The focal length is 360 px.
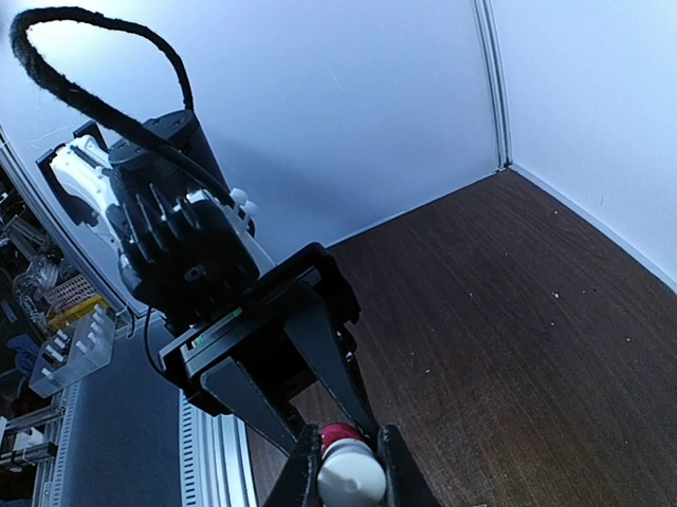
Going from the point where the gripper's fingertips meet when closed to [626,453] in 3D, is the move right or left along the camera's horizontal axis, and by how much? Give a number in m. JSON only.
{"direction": "right", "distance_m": 0.338}

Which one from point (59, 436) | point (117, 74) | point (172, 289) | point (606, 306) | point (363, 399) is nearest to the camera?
point (172, 289)

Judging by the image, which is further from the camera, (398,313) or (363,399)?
(398,313)

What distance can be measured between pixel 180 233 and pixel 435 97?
74.9 centimetres

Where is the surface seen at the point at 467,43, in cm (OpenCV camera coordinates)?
(26.9, -45.2, 66.1)

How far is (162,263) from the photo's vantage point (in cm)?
8.7

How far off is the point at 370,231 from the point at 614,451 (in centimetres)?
60.8

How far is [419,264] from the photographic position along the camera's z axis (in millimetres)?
648

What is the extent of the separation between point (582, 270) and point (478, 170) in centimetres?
42.2

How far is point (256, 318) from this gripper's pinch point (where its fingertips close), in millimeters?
76

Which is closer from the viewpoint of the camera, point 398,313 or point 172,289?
point 172,289

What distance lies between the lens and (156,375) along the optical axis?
625mm

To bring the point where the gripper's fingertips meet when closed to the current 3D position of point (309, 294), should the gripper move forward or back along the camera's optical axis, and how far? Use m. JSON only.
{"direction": "forward", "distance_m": 0.062}

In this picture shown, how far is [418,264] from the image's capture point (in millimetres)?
649

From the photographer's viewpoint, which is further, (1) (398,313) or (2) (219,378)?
(1) (398,313)

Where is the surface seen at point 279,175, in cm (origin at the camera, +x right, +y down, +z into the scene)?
(-12.9, -15.3, 71.1)

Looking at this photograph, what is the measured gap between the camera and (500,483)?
33.1 centimetres

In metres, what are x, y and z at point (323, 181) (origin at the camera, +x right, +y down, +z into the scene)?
(-0.043, -0.148, 0.746)

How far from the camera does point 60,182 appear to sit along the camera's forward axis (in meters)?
0.333

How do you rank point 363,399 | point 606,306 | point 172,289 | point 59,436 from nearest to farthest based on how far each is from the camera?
point 172,289 → point 363,399 → point 606,306 → point 59,436

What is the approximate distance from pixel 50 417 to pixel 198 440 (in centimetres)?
50.6

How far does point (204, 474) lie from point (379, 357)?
329mm

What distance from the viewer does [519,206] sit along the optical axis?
0.677 meters

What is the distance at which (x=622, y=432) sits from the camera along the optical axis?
0.308 meters

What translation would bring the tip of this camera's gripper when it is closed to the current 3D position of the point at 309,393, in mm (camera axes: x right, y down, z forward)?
(-53, 161, 421)

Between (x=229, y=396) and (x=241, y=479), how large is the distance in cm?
40.8

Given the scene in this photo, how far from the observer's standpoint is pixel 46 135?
1.656 ft
